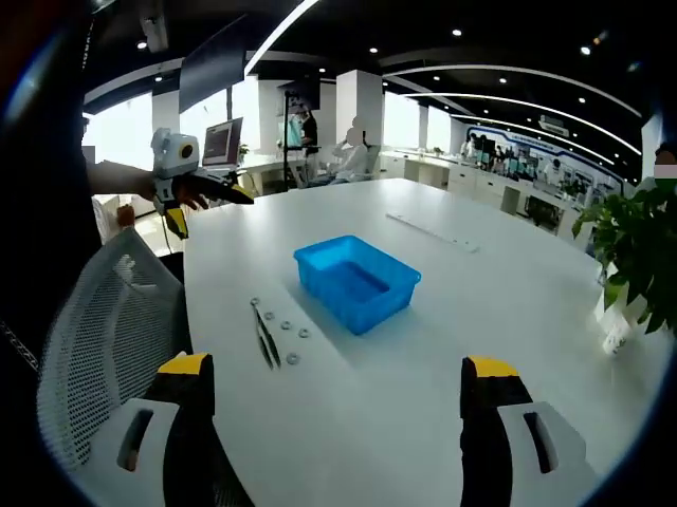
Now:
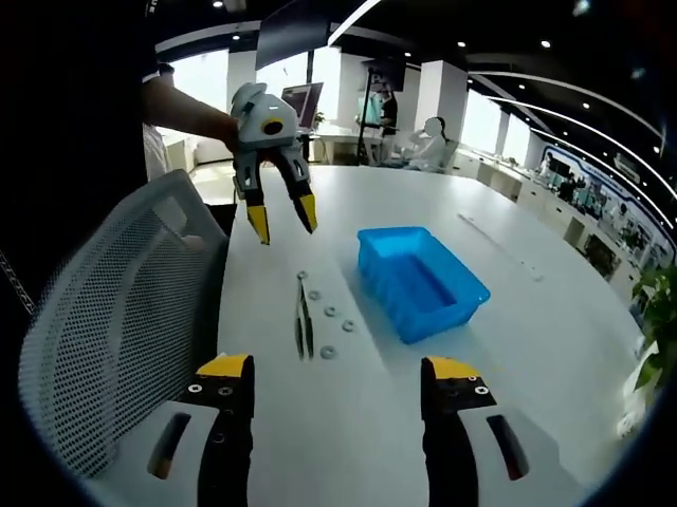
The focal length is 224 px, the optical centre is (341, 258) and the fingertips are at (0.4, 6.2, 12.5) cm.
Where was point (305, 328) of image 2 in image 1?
[268, 344]
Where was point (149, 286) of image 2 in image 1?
[128, 337]
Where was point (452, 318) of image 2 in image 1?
[389, 303]
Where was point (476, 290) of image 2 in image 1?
[408, 276]
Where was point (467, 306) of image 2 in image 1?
[401, 291]
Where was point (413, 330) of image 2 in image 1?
[358, 322]
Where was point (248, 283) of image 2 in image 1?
[208, 317]
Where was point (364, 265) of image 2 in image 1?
[305, 280]
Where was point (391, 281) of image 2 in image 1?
[332, 287]
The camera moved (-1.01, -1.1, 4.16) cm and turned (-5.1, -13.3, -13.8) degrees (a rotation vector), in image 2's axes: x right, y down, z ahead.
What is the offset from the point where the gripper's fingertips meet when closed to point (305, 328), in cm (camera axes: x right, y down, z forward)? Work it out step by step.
Match in image 1: (268, 344)
Lens distortion: too large to triangulate
Depth by eye ≈ 23.7 cm
Right of the camera ≈ -3.9 cm
Down from the camera ≈ 7.8 cm
Offset = (right, down, depth) - fingertips = (-3.9, 7.8, 23.7) - (0.4, 6.2, 12.5) = (-4.3, 1.6, 11.2) cm
If I closed now, would that point be between the fingertips? no
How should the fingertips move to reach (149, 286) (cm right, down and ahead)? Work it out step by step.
Match in image 1: (128, 337)
Lens distortion: too large to triangulate
Depth by eye ≈ 17.1 cm
Right of the camera ≈ -20.3 cm
Down from the camera ≈ 3.0 cm
Offset = (right, down, depth) - fingertips = (-20.3, 3.0, 17.1) - (0.4, 6.2, 12.5) = (-20.7, -3.2, 4.6) cm
If I closed now, would that point be between the fingertips? no
